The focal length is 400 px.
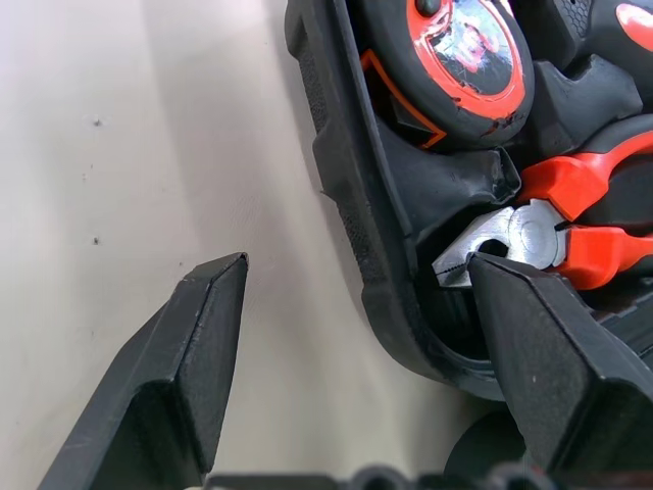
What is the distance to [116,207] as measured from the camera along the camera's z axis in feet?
0.326

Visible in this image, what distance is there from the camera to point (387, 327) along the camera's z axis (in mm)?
103

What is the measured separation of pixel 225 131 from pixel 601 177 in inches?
4.13

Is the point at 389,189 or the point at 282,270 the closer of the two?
the point at 389,189

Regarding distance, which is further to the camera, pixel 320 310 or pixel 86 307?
pixel 320 310

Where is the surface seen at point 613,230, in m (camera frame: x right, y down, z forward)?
(0.080, -0.005, 0.110)

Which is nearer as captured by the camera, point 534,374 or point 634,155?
point 534,374

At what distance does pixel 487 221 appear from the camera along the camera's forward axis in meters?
0.104

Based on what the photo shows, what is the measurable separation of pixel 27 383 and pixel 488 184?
0.118m

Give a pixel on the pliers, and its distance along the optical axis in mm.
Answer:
(533,236), 107 mm

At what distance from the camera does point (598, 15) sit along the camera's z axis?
12.0cm

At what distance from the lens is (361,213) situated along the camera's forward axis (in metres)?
0.098

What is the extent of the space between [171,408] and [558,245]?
103 millimetres

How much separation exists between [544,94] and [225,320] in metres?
0.104

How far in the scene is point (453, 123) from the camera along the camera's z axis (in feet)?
0.319

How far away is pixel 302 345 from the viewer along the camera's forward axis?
0.112 m

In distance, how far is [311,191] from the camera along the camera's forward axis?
0.396 ft

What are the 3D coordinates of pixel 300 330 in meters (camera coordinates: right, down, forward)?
(-0.007, 0.023, 0.112)
